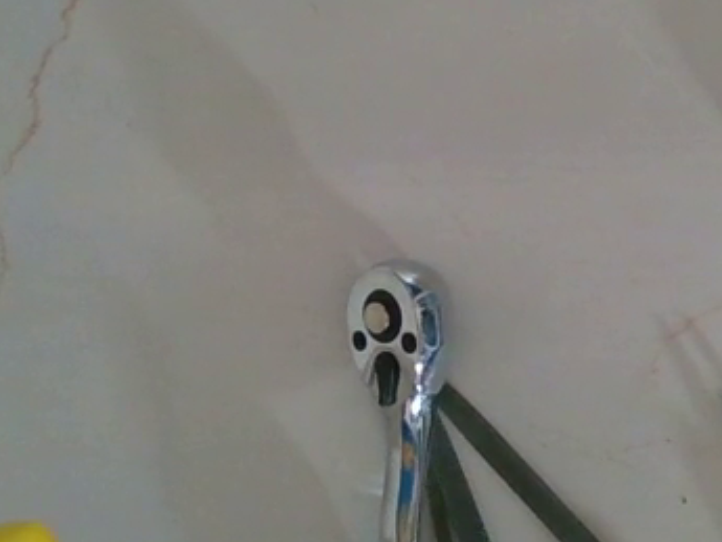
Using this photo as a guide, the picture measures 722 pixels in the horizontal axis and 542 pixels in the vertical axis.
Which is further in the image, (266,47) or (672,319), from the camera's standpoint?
(266,47)

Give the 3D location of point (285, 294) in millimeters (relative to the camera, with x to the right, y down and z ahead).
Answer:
(-20, 6, 226)

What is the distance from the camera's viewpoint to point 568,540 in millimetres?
209

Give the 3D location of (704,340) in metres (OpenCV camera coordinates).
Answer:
(0.090, 0.018, 0.207)

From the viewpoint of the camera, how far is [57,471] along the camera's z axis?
233mm

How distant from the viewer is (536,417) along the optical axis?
8.40 inches

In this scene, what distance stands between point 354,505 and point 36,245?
0.369ft

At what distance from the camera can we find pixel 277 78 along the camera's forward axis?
0.23 metres

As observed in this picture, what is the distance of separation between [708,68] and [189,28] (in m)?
0.14

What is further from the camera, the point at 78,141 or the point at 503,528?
the point at 78,141

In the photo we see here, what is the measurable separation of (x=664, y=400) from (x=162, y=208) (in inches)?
5.70

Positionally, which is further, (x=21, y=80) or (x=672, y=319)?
(x=21, y=80)

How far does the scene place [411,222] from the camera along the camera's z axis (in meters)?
0.22

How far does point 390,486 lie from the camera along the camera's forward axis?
0.702ft

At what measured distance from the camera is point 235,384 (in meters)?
0.23

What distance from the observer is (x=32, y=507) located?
233 mm

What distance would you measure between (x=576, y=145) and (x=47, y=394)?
158 mm

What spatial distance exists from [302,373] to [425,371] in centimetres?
3.7

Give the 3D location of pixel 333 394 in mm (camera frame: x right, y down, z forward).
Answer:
(-7, 33, 222)

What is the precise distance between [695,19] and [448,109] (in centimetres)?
7.2

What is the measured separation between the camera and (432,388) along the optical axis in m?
0.21
